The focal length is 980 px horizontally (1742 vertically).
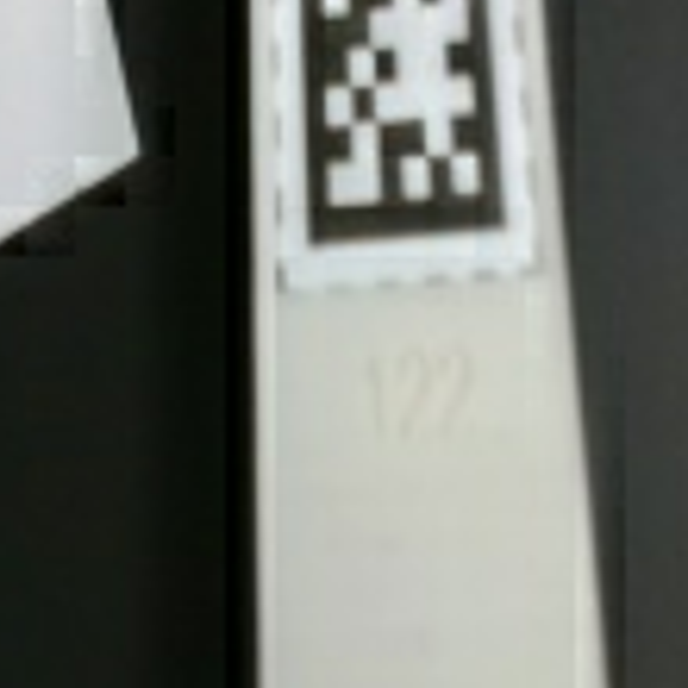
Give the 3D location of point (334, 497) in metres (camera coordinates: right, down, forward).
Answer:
(-0.001, 0.008, 0.091)

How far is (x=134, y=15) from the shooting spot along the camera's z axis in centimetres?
13.8

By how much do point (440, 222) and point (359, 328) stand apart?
10 millimetres

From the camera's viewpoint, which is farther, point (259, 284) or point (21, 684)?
point (21, 684)

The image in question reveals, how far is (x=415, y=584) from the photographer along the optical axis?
0.292ft

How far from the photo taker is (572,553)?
89 mm

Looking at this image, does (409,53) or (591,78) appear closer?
(409,53)

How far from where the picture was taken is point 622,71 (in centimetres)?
13.6

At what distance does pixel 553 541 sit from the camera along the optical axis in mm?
90

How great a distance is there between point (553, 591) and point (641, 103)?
59 mm

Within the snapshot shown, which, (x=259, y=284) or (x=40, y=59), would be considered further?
(x=40, y=59)

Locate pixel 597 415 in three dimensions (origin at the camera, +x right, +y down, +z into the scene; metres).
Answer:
(0.032, 0.005, 0.125)

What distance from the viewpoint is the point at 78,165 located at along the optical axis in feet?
0.43

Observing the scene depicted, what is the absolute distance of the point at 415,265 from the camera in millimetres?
96

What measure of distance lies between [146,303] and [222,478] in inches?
0.67

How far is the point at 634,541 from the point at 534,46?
1.57 inches

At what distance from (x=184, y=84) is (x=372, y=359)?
0.05m

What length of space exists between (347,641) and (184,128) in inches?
2.35

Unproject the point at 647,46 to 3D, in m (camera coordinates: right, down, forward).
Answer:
(0.042, -0.023, 0.136)

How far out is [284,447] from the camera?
0.301 feet

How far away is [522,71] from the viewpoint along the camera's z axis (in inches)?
3.97
